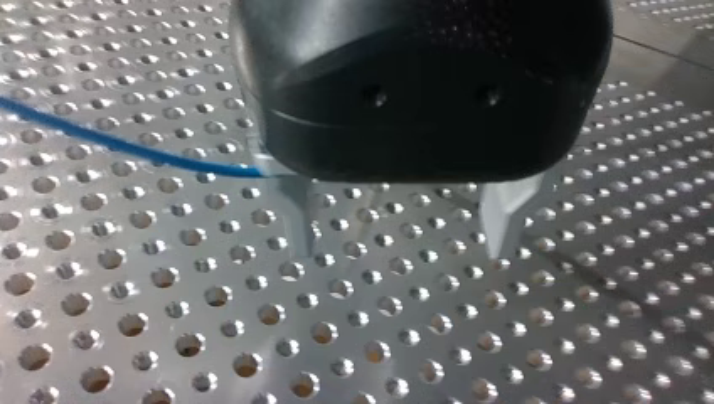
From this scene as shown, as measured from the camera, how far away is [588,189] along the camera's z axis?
265 mm

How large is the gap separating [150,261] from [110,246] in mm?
16

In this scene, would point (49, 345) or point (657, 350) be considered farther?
point (657, 350)

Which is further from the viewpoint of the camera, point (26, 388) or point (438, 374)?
point (438, 374)

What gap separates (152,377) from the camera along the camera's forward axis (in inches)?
6.31

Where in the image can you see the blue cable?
(118,145)

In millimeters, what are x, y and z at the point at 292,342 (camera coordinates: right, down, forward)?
(-24, 45, 178)

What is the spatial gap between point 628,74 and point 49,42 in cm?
35.4

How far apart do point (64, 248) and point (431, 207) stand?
0.483 feet

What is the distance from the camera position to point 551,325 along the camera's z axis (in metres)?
0.21

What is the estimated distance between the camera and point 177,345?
16.9 cm

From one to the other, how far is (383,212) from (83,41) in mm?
173

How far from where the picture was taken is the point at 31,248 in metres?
0.18

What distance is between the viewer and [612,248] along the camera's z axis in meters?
0.24

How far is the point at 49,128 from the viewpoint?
21.4 cm

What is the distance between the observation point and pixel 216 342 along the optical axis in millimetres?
172

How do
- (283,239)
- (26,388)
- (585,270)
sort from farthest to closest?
1. (585,270)
2. (283,239)
3. (26,388)

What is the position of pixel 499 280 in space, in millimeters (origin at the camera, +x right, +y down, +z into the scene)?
(58, 28, 215)
